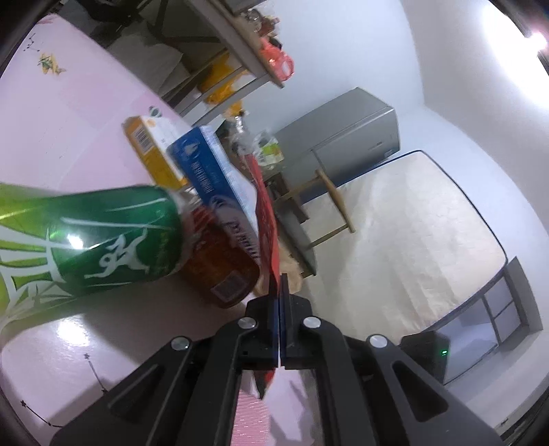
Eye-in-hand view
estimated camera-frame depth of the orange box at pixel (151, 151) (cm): 22
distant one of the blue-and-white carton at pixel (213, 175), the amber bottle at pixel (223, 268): blue-and-white carton
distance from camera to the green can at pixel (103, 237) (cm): 8
